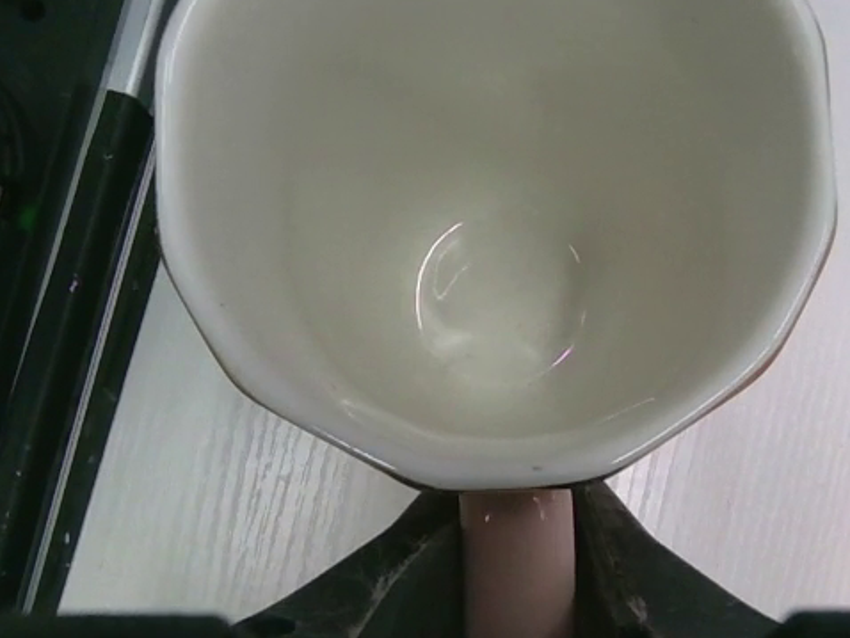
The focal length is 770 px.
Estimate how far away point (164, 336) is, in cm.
19.4
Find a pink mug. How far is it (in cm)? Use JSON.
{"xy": [498, 226], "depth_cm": 14.1}
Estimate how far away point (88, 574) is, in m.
0.187
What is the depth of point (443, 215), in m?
0.137
